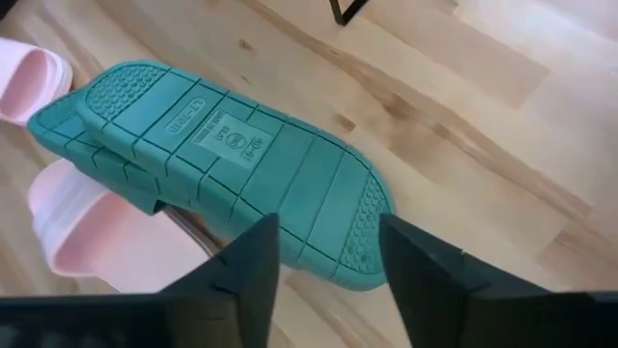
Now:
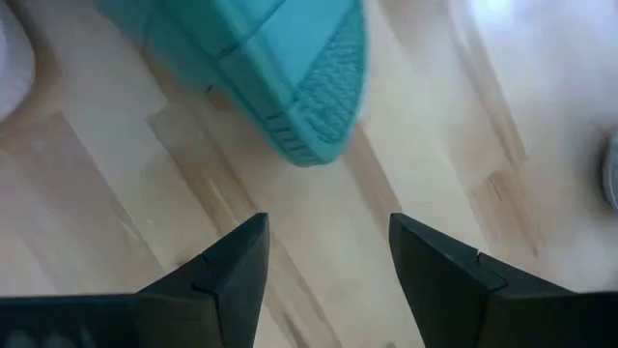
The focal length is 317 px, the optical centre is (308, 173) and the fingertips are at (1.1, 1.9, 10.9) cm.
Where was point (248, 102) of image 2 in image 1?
[317, 272]
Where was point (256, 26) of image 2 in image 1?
[305, 241]
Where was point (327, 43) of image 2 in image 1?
[354, 217]
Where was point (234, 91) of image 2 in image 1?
[309, 269]
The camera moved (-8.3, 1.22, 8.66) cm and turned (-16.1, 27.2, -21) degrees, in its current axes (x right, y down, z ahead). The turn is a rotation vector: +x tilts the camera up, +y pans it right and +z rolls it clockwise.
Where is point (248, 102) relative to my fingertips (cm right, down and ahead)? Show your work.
In image 1: (317, 272)
Lens distortion: small
Without the rotation = (317, 272) rotated by (16.1, -27.2, 21) degrees = (138, 154)
Parallax in x = 138 - 248 = -110 px
Pixels from centre = 138 - 308 = -170 px
Depth = (focal length · move right - pixels from centre · move ahead) / parallax = (317 · (-8.3) - (-170) · 8.66) / (-110) = (-2631.1 - (-1472.2)) / (-110) = -1158.9 / (-110) = 10.5 cm
Right of the camera = (x - centre x) · depth / focal length = (248 - 308) · 10.5 / 317 = -2.0 cm
Down from the camera = (y - centre y) · depth / focal length = (102 - 173) · 10.5 / 317 = -2.4 cm
Offset = (right, down, depth) - fingertips = (-2.0, -2.4, 10.5) - (1.1, 1.9, 10.9) = (-3.1, -4.3, -0.4) cm
Is that point where the fingertips would close? no
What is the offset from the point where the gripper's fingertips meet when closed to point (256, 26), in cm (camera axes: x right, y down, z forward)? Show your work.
In image 1: (305, 241)
Lens distortion: small
Without the rotation = (305, 241) rotated by (16.1, -27.2, 21) degrees = (134, 118)
Parallax in x = 134 - 256 = -122 px
Pixels from centre = 134 - 308 = -174 px
Depth = (focal length · move right - pixels from centre · move ahead) / parallax = (317 · (-8.3) - (-174) · 8.66) / (-122) = (-2631.1 - (-1506.84)) / (-122) = -1124.26 / (-122) = 9.2 cm
Right of the camera = (x - centre x) · depth / focal length = (256 - 308) · 9.2 / 317 = -1.5 cm
Down from the camera = (y - centre y) · depth / focal length = (26 - 173) · 9.2 / 317 = -4.3 cm
Offset = (right, down, depth) - fingertips = (-1.5, -4.3, 9.2) - (1.1, 1.9, 10.9) = (-2.6, -6.2, -1.7) cm
Is that point where the fingertips would close? no
